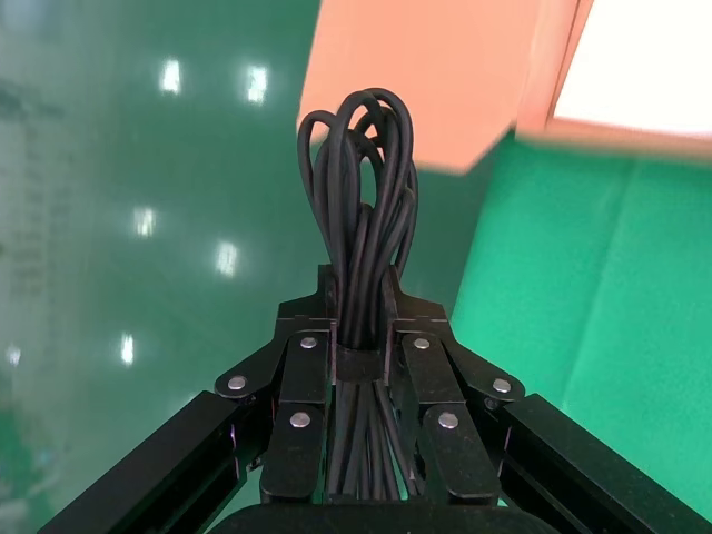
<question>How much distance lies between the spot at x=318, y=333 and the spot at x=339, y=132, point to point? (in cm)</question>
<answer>6.2cm.</answer>
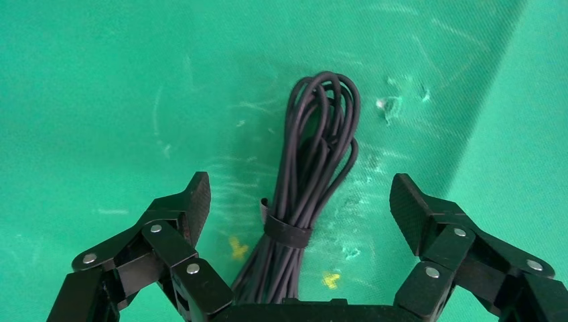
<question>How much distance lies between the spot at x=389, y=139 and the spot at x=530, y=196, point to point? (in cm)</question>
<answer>9.7cm.</answer>
